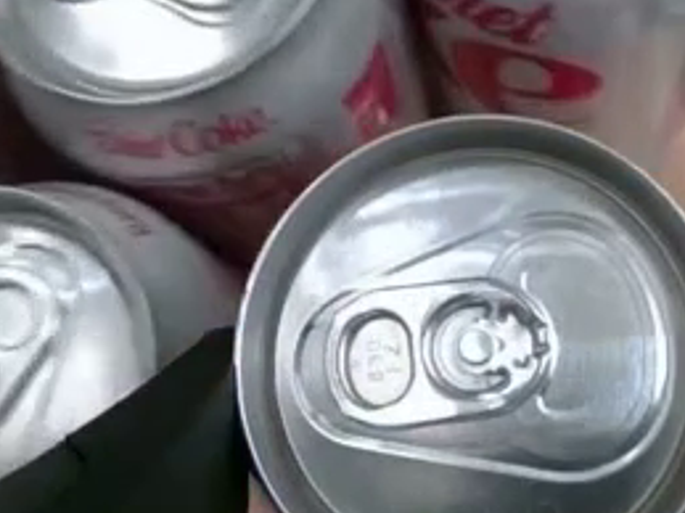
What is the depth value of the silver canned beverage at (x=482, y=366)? 10cm
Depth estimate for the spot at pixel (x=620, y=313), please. 9cm
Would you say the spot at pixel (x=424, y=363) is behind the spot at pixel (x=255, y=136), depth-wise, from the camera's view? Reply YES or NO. NO
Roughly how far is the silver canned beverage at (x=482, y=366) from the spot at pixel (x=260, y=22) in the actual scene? 6cm
